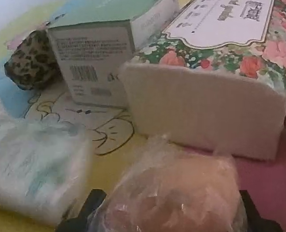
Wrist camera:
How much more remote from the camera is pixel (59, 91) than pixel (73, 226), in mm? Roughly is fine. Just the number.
136
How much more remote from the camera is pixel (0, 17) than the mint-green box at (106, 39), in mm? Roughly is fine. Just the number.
290
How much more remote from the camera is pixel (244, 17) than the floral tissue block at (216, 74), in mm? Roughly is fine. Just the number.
33
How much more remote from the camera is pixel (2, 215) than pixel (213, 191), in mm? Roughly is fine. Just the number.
48
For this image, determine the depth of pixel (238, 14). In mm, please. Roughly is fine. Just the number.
147
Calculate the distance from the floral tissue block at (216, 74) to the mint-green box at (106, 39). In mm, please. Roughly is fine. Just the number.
74
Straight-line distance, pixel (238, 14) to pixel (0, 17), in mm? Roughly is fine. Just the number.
464
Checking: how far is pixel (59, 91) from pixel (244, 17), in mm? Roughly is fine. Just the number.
158
